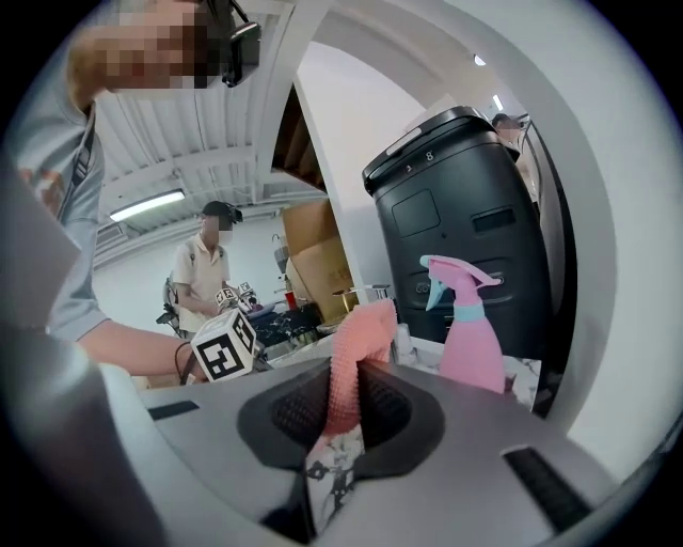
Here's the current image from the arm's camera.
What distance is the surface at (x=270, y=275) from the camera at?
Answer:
323.9 centimetres.
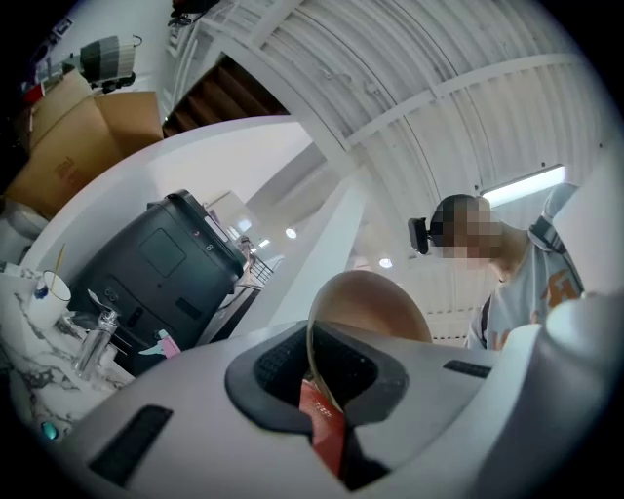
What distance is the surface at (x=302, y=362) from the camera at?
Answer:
9.0 centimetres.
